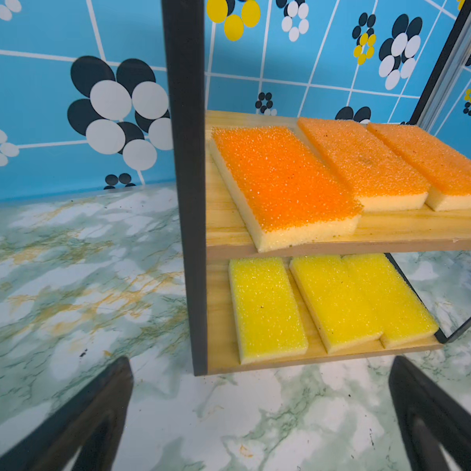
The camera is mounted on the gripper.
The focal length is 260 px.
Question: gap between jaw tips and the black frame post @ (188, 184)?
Answer: ~0.076 m.

